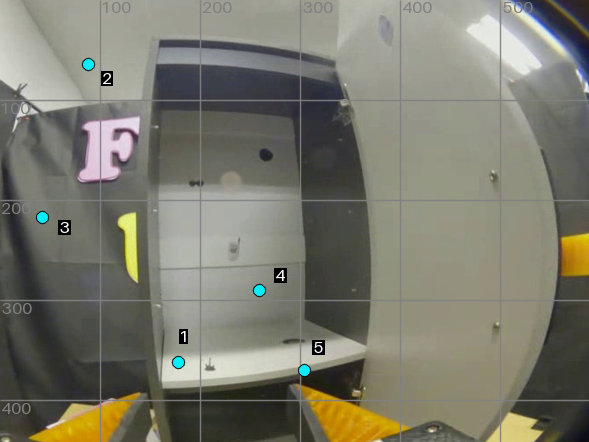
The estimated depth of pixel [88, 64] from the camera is 1672 millimetres.
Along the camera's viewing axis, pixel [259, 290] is 660 millimetres out.
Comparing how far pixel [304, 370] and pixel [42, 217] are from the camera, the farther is pixel [42, 217].
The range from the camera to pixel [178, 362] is 384 millimetres.
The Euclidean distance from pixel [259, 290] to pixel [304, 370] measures 298 millimetres.
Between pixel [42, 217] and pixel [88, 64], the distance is 2077 millimetres.
